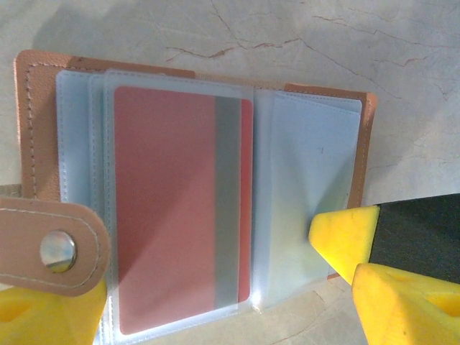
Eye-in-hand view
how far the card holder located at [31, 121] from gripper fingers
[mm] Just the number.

80

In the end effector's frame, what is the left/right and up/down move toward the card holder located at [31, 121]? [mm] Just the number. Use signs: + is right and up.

[-62, 48]

